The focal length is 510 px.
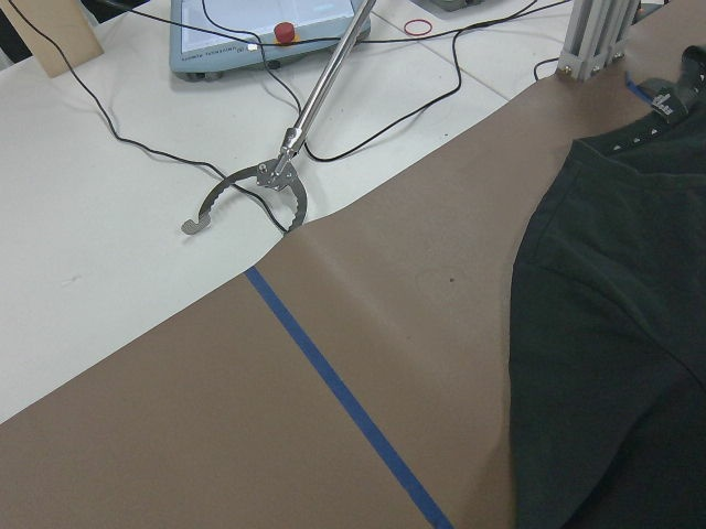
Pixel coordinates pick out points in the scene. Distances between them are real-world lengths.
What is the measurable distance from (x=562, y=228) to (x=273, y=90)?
474mm

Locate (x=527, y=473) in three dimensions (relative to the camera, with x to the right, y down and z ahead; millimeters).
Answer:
(107, 126, 314)

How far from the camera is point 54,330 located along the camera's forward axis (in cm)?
53.7

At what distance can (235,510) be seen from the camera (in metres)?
0.326

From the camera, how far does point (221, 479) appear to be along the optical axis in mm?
337

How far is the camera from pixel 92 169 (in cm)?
67.2

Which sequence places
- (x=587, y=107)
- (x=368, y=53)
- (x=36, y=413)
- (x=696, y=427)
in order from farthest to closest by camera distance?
(x=368, y=53), (x=587, y=107), (x=36, y=413), (x=696, y=427)

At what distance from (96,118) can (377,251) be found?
0.535 metres

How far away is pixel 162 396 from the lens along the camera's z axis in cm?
37.5

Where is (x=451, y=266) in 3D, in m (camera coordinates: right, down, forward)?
(0.078, -0.001, 0.410)

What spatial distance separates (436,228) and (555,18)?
0.507 meters

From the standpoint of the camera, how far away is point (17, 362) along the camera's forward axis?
52.0cm

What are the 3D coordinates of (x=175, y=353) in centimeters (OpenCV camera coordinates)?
(-13.6, 6.6, 39.3)

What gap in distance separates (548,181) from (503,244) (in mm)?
80

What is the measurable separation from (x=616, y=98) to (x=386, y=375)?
1.159ft

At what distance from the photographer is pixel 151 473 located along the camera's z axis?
345mm

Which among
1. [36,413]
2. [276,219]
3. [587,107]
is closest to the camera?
[36,413]

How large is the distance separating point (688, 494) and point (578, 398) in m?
0.078

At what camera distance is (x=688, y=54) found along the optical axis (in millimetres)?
502

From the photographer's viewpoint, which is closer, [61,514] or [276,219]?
[61,514]

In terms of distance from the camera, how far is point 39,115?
0.752 meters

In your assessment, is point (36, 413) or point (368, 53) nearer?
point (36, 413)

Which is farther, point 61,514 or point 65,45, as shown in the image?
point 65,45
